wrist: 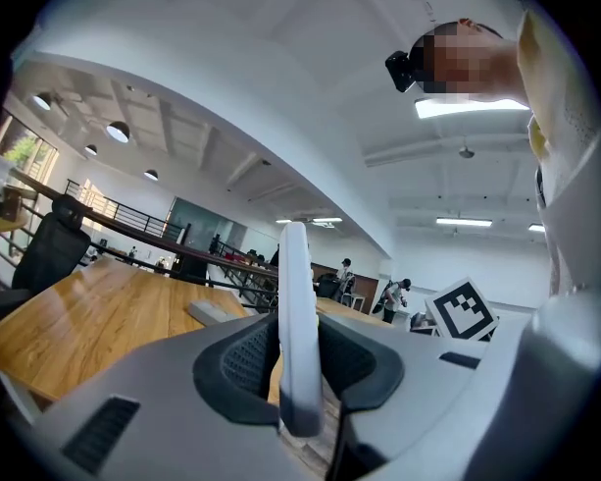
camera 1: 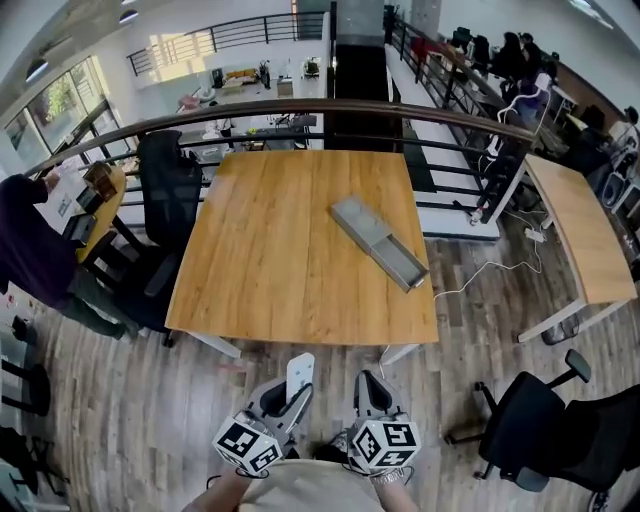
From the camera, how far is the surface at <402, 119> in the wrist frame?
Close to 1.8 meters.
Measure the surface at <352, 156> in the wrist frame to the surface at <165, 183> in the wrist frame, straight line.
I get 6.9 meters.
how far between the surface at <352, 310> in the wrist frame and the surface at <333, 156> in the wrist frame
That's roughly 2.4 meters.
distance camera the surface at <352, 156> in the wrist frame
It's about 2.5 meters away.
